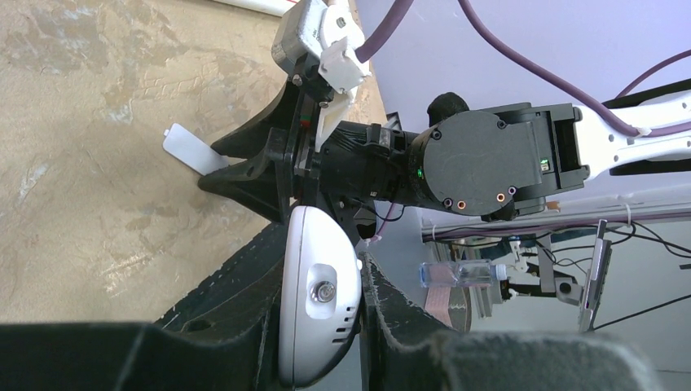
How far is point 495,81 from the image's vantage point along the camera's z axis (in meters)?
0.712

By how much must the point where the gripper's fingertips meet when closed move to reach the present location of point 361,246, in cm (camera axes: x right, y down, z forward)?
(2.4, 5.2, 40.8)

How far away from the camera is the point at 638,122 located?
0.966 feet

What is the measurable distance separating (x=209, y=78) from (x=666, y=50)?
76.1 centimetres

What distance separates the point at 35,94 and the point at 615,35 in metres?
0.818

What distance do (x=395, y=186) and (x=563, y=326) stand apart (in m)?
2.406

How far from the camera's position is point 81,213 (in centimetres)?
21.6

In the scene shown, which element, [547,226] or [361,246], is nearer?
[361,246]

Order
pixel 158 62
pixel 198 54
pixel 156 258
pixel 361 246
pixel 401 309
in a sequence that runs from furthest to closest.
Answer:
pixel 361 246 → pixel 198 54 → pixel 158 62 → pixel 156 258 → pixel 401 309

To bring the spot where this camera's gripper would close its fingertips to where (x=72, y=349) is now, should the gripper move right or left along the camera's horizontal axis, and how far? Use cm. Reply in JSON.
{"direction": "left", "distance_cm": 1.7}

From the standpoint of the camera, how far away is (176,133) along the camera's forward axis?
28.4cm

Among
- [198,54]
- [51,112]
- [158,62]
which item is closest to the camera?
[51,112]

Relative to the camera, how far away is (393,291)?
9.7cm

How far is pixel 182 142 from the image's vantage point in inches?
11.29

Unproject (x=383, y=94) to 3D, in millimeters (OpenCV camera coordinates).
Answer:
(73, -236, 793)

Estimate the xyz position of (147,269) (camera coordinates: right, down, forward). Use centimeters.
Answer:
(-14.6, 5.1, 24.8)

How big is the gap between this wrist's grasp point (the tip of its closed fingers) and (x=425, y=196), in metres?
0.073

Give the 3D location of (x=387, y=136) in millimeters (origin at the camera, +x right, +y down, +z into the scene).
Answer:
(26, -45, 253)

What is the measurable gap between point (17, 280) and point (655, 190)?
0.963m

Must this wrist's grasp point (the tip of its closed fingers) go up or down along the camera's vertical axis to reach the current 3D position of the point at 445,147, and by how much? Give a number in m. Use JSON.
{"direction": "up", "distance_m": 0.051}

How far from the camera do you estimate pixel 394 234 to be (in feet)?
2.275

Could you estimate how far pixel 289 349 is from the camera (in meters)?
0.082

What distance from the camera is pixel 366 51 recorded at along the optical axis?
0.165m

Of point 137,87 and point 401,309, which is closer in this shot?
point 401,309

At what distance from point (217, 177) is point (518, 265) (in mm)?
1215

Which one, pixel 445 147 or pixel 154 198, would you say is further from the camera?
pixel 154 198
